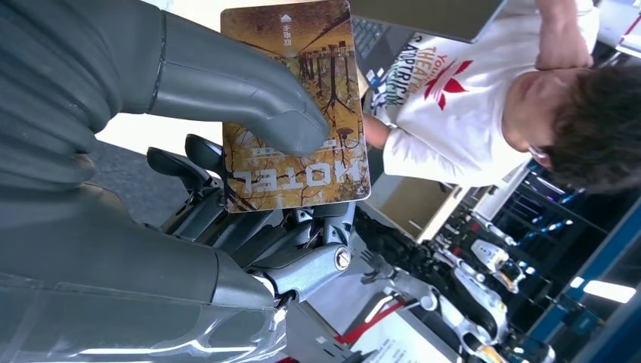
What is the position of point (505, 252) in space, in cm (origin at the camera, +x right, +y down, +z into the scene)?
(212.0, 76.4, 368.9)

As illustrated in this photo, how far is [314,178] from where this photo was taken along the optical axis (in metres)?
0.123

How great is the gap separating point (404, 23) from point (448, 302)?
1.553 m

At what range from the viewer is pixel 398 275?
1.768 m

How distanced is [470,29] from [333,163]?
24.6 cm

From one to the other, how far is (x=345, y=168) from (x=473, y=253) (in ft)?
13.610

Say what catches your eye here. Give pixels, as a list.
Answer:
- card [336,113]

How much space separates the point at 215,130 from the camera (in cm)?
44.1

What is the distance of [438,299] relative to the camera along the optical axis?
1.599 metres

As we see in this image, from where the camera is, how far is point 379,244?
199.8 centimetres

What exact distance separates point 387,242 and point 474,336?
68.7cm

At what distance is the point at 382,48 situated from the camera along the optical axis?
1.781 ft

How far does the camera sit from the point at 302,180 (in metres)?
0.123

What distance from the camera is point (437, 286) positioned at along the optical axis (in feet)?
5.688

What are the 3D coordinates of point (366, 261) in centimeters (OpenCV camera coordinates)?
(28.2, 45.4, 196.7)
